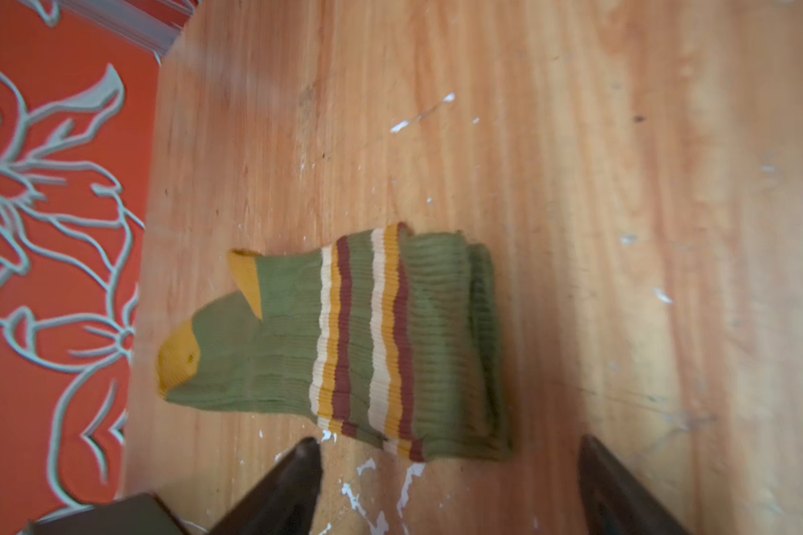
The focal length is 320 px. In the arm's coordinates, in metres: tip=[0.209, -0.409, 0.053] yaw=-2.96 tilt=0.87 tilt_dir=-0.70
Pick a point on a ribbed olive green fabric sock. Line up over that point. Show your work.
Ribbed olive green fabric sock: pixel (352, 337)
Where the gripper would land: (484, 433)
Offset right in the image ≈ -0.079 m
Offset up in the image ≈ 0.031 m
Image right, in the arm's axes = (cos(yaw), sin(yaw)) = (cos(-2.96), sin(-2.96)) = (-0.984, -0.181)
Image up, in the arm's axes = (-sin(yaw), cos(yaw)) = (0.181, -0.984)
Move = offset right × image right + offset up × image up = -0.079 × (-0.984, -0.181) + 0.031 × (0.181, -0.984) = (0.083, -0.016) m
New position = tip + move = (0.209, -0.409) + (0.083, -0.016) = (0.292, -0.425) m
Length of the move = √(0.083² + (-0.016)²) = 0.085 m
Lined up before moving (within 0.02 m)? 0.085 ≥ 0.02, so no
